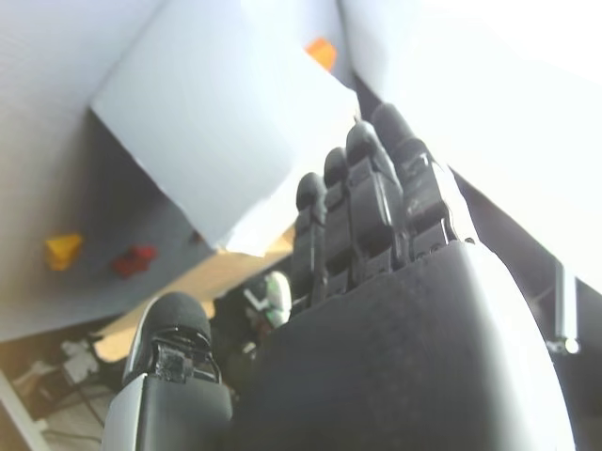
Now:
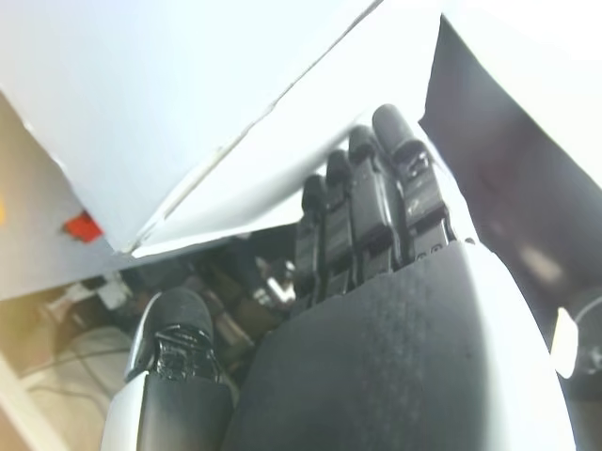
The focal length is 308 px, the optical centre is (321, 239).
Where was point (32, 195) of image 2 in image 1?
[96, 239]
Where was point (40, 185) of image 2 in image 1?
[103, 231]
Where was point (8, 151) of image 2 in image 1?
[93, 206]
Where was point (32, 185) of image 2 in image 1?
[98, 231]
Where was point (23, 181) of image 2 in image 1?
[94, 228]
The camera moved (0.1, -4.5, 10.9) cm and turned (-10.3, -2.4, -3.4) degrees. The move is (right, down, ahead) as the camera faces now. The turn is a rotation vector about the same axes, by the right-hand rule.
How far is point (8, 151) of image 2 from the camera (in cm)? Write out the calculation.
Same point in image 1: (93, 206)
Lens distortion: too large to triangulate
Depth by eye ≈ 22.1 cm
